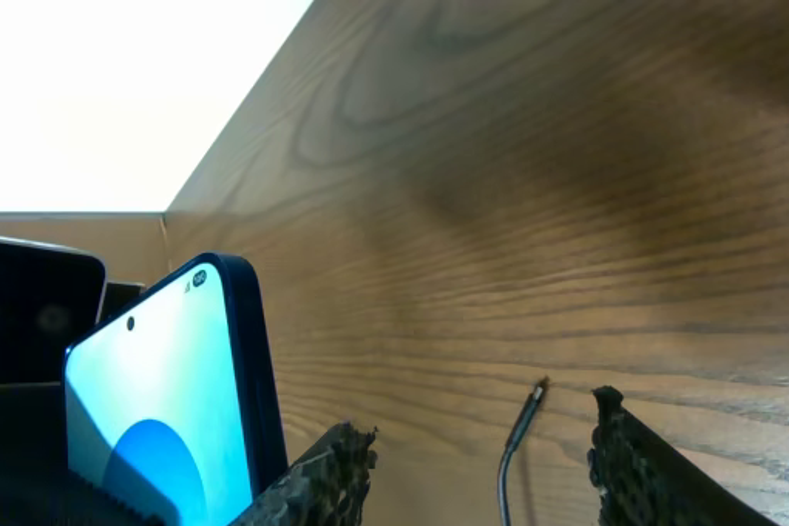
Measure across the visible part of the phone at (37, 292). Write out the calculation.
True span ≈ 4.1 cm
Endpoints: (37, 242), (37, 381)
Span in pixels = 381 - 242 = 139 px
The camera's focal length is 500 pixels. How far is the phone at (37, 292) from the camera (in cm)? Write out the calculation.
Distance = focal length * true span / span in pixels = 500 * 4.1 / 139 = 14.7 cm
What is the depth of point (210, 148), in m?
0.615
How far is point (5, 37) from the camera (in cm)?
38.1
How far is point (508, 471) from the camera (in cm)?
27.4
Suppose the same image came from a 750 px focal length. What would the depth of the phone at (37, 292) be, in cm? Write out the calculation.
Distance = focal length * true span / span in pixels = 750 * 4.1 / 139 = 22.1 cm
